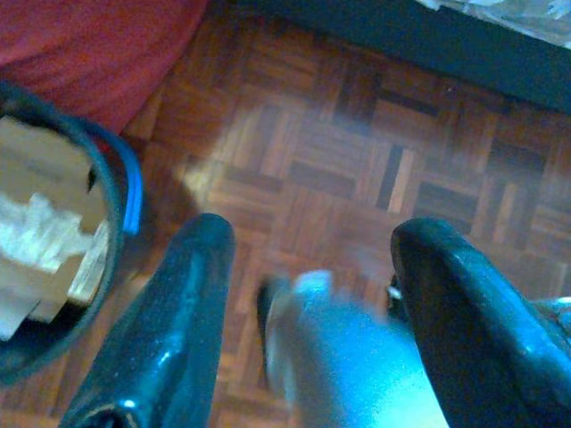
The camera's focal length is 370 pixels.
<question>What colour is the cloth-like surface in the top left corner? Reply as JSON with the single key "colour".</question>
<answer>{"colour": "red"}</answer>
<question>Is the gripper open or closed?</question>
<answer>Open, fingers apart</answer>
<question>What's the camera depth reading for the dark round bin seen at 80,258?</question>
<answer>48.8 centimetres</answer>
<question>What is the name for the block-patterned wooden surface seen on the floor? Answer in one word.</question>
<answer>Parquet</answer>
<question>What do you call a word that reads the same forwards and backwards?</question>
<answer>A palindrome</answer>
